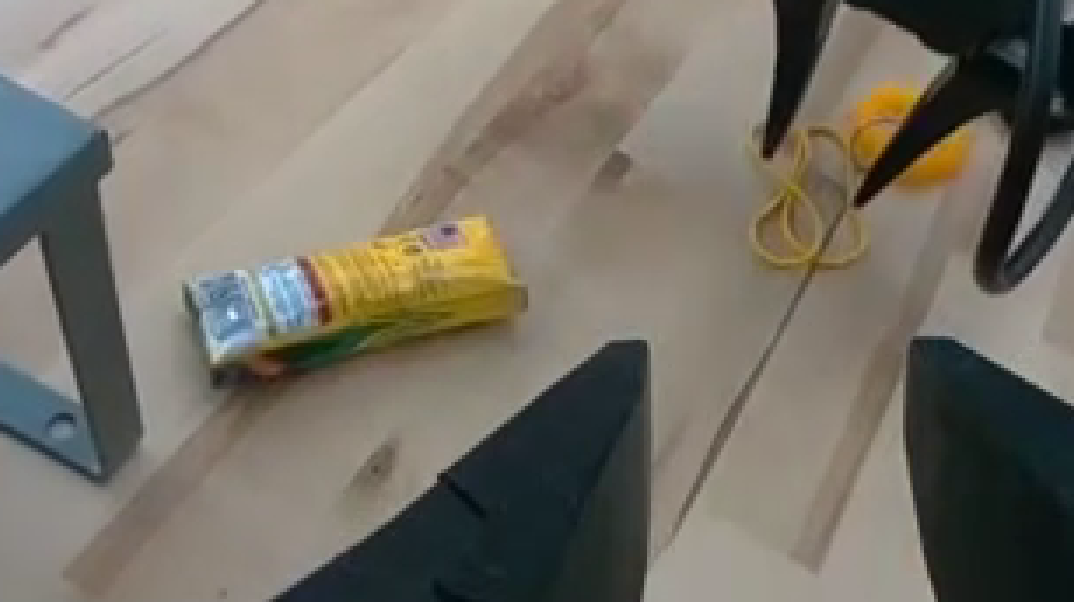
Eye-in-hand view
Operator: To grasp the yellow crayon pack near (x=313, y=309), what opening width is needed, in centimetres? Use a full sentence.
Robot: The yellow crayon pack near (x=313, y=309) has a width of 2.9 cm.
